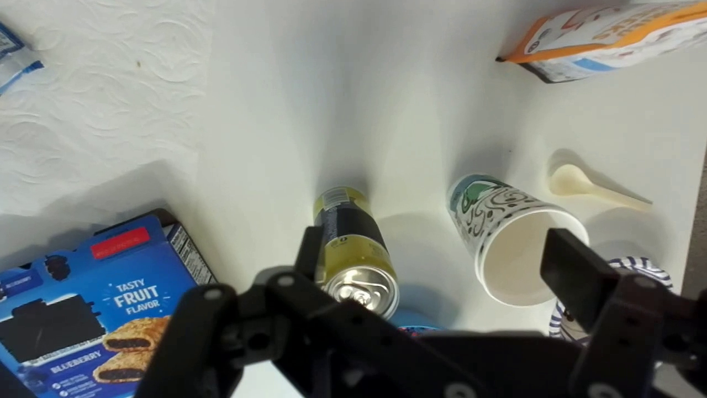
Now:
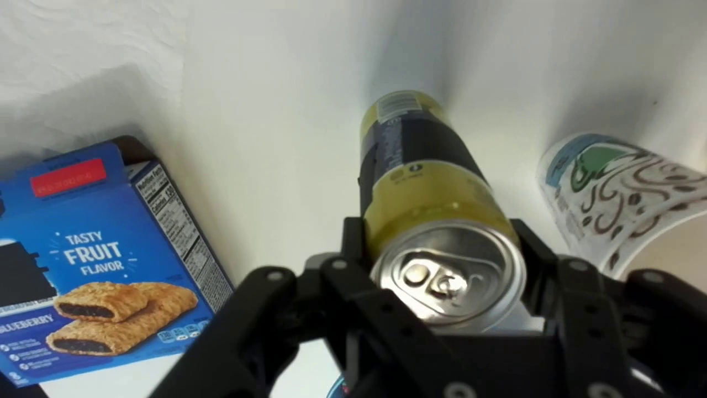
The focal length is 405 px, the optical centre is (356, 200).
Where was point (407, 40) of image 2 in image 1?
[348, 127]
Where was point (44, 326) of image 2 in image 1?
[93, 361]
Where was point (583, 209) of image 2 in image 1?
[468, 223]
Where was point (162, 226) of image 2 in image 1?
[189, 269]
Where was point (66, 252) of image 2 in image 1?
[116, 298]
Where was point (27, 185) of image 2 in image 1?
[88, 251]
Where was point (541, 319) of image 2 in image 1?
[469, 308]
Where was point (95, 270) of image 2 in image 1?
[137, 309]
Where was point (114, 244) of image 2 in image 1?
[153, 287]
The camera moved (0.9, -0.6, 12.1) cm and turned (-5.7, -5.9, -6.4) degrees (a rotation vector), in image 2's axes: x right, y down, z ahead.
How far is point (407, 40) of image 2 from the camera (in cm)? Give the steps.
In image 1: (348, 127)
Lens distortion: small
With the camera's turn undone = (348, 127) rotated by (5.7, 5.9, 6.4) degrees = (401, 86)
Parallax in y = 86 - 40 = 46 px
Pixels from centre = 86 - 200 = -114 px
Depth = (focal length · move down - pixels from centre · move ahead) / parallax = (405 · (-0.6) - (-114) · 12.1) / 46 = (-243 - (-1379.4)) / 46 = 1136.4 / 46 = 24.7 cm
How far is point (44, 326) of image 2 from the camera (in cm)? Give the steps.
In image 1: (93, 361)
Lens distortion: small
With the camera's turn undone = (93, 361) rotated by (5.7, 5.9, 6.4) degrees = (143, 283)
Parallax in x = 143 - 44 = 99 px
Pixels from centre = 143 - 356 = -213 px
Depth = (focal length · move right - pixels from centre · move ahead) / parallax = (405 · 0.9 - (-213) · 12.1) / 99 = (364.5 - (-2577.3)) / 99 = 2941.8 / 99 = 29.7 cm
